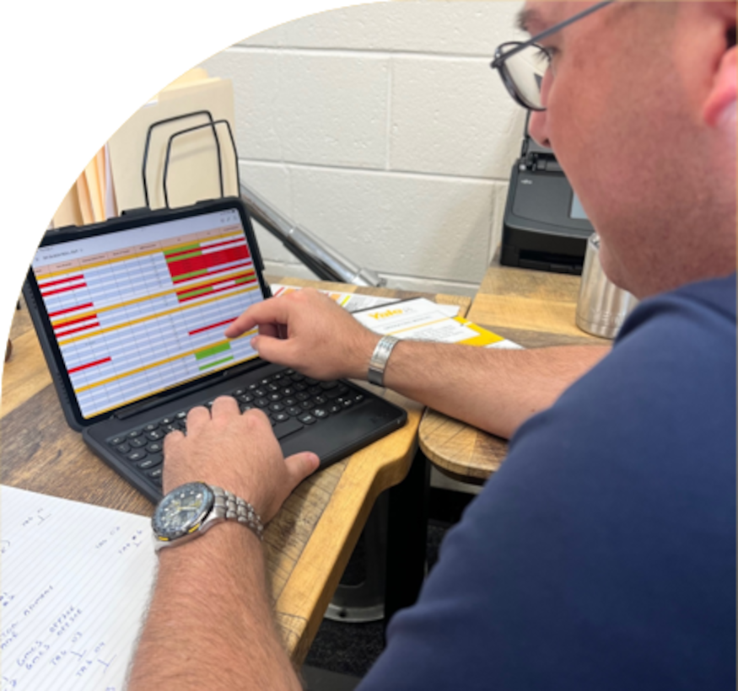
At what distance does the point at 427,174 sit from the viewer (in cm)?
155

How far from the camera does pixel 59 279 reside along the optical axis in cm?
70

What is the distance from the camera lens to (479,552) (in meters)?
0.31

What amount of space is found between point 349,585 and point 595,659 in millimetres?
1268

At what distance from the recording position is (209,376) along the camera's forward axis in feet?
2.63

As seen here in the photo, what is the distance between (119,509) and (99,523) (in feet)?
0.08

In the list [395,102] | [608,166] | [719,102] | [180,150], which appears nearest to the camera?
[719,102]

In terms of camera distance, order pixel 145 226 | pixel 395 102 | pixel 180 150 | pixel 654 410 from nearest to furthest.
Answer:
pixel 654 410 → pixel 145 226 → pixel 180 150 → pixel 395 102

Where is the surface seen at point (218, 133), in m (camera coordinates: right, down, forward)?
(-0.26, -0.37, 1.10)

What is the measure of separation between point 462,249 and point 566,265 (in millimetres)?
419

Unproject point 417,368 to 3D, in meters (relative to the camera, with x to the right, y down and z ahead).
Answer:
(0.06, 0.03, 0.77)

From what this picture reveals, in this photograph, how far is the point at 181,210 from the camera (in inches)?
31.3

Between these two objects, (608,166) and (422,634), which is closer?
(422,634)

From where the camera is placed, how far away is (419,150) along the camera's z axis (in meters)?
1.53

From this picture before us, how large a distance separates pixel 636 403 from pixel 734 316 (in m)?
0.06

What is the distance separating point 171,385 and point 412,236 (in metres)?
0.98

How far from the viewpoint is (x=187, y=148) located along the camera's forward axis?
1.04 meters

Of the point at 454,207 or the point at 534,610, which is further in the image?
the point at 454,207

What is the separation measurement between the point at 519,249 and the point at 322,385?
0.61 m

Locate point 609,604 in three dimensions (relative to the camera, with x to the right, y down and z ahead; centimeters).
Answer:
(11, 12, 28)

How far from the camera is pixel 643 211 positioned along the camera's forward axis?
417 millimetres

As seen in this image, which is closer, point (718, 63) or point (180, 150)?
point (718, 63)

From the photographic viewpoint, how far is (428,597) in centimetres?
33
